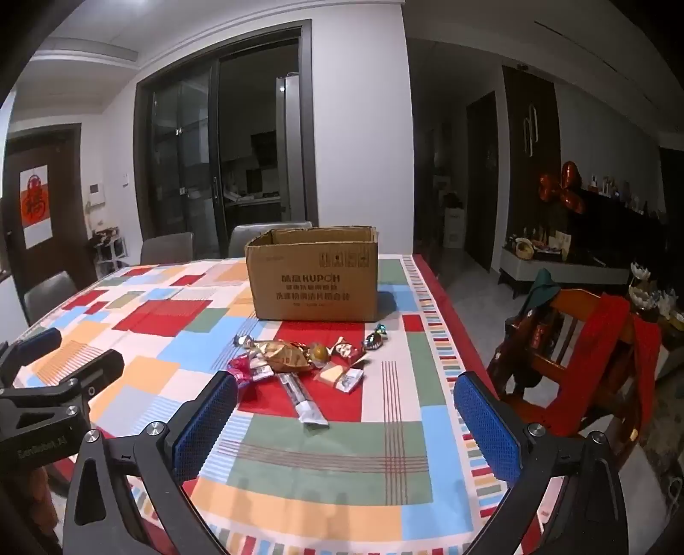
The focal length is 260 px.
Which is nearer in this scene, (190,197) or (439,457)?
(439,457)

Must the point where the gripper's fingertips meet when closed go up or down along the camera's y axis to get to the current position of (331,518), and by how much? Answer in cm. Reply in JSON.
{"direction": "down", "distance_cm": 16.5}

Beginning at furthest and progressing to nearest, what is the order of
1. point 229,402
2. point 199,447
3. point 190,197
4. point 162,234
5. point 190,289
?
point 162,234
point 190,197
point 190,289
point 229,402
point 199,447

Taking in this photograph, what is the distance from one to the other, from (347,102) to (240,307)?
1.40 meters

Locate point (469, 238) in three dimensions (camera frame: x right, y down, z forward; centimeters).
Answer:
(169.1, -76.4, 329.3)

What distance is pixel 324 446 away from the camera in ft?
0.82

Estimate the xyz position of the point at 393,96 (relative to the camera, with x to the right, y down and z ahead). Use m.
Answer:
(0.286, -1.181, 1.234)

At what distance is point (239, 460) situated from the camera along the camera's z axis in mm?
227

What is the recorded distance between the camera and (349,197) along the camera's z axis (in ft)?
5.05

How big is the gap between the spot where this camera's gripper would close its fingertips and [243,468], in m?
0.20

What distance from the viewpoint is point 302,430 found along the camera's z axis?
0.27 meters

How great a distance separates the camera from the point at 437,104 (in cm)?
301.4

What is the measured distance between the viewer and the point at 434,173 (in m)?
3.54

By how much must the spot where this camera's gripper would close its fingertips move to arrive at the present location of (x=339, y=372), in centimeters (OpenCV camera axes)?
(-1.0, 7.2, 22.1)

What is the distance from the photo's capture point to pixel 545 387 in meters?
1.10

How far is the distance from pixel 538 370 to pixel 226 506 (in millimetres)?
643

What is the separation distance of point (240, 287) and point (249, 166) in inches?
145.41

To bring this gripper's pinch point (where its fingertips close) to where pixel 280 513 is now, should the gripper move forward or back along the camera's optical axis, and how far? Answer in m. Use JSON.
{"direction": "forward", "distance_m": 0.045}

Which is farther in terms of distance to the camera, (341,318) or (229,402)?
(341,318)

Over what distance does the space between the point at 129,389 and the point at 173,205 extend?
1973 mm

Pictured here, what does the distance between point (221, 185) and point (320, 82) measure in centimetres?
100.1

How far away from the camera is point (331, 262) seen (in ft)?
1.43

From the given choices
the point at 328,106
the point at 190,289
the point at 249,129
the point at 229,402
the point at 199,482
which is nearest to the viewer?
the point at 229,402

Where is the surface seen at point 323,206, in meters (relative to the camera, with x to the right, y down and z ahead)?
(-0.138, -0.544, 1.573)

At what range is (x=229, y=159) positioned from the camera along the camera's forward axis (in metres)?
3.38

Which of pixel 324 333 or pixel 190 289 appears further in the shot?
pixel 190 289

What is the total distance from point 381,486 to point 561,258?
2.70 metres
